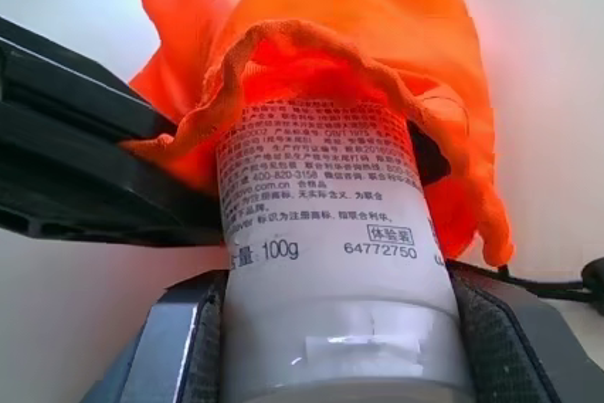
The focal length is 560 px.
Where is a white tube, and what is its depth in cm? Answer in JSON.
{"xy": [346, 352], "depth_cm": 7.2}
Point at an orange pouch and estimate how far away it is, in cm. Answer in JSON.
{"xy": [336, 12], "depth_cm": 10.8}
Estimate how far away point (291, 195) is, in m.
0.088
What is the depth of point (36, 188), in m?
0.092
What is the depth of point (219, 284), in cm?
9.0
